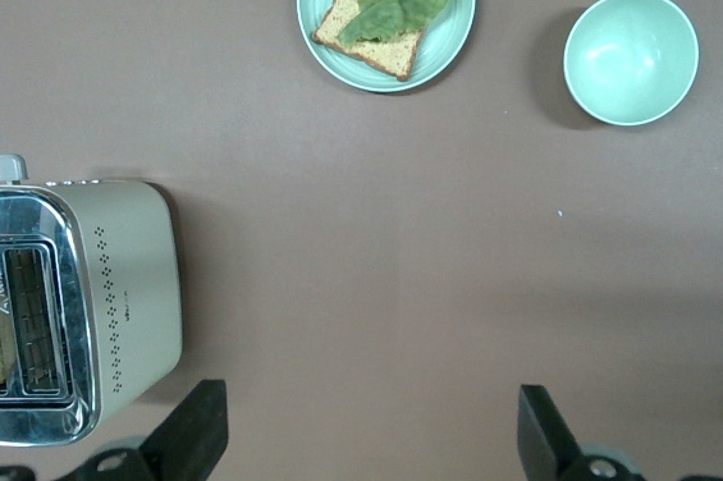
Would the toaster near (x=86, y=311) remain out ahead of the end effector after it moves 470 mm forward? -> No
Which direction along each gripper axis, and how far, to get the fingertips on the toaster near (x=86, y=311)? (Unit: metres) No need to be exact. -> left 0.28; down 0.04; forward 0.29
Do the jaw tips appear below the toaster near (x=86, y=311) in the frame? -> Yes
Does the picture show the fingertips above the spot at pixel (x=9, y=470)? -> Yes
